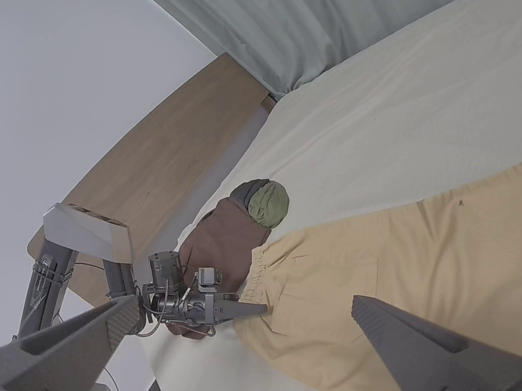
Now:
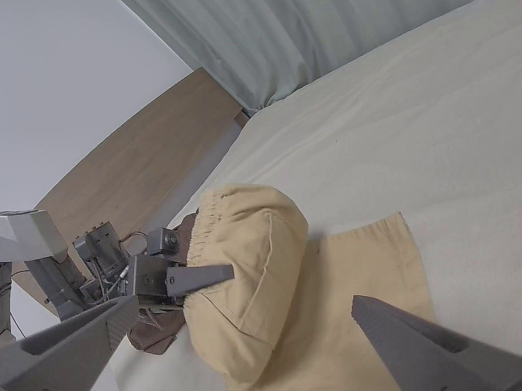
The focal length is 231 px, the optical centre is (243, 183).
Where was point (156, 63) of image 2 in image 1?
[179, 50]
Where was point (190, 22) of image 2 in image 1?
[212, 7]
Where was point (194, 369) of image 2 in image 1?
[237, 353]
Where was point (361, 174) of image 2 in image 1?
[403, 153]
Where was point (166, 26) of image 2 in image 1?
[188, 12]
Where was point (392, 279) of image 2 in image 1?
[445, 256]
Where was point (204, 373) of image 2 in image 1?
[247, 357]
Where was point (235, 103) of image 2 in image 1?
[261, 87]
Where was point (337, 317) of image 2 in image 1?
[389, 296]
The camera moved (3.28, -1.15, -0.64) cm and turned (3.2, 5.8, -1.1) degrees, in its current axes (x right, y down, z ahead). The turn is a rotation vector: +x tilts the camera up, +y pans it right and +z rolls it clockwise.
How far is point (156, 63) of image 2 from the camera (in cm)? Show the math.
In image 1: (179, 50)
Lens distortion: too large to triangulate
Depth ~ 128.2 cm
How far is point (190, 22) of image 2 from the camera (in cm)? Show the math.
In image 1: (212, 7)
Lens distortion: too large to triangulate
Depth ~ 118.6 cm
